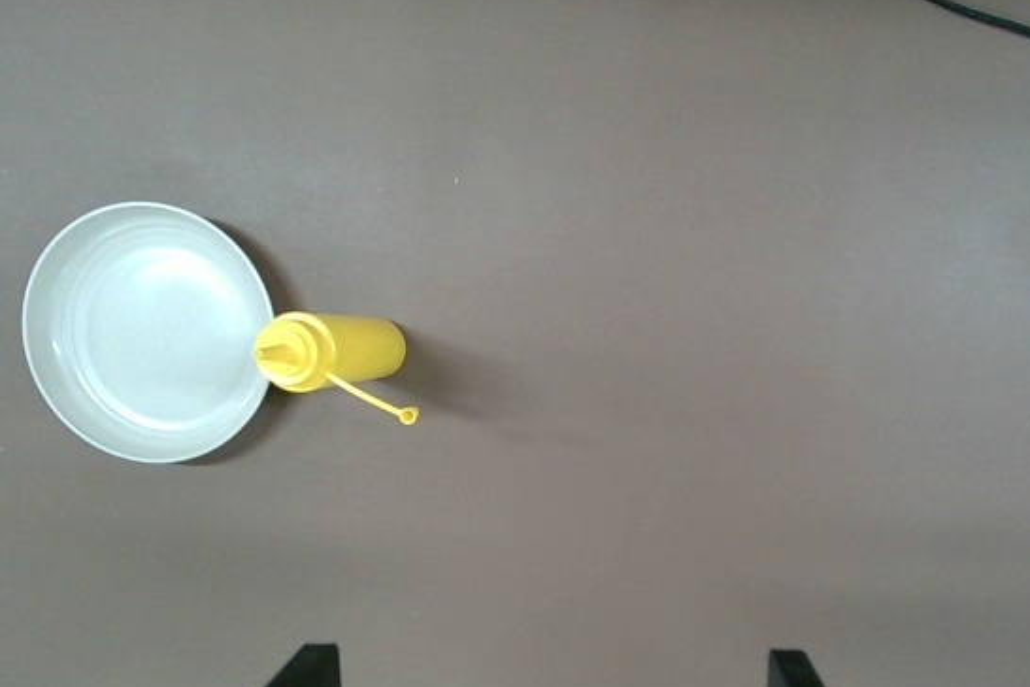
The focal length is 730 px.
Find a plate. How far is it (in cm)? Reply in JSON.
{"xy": [148, 306], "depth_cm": 56.7}
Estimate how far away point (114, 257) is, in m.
0.561
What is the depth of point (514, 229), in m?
0.553
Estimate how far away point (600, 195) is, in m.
0.547
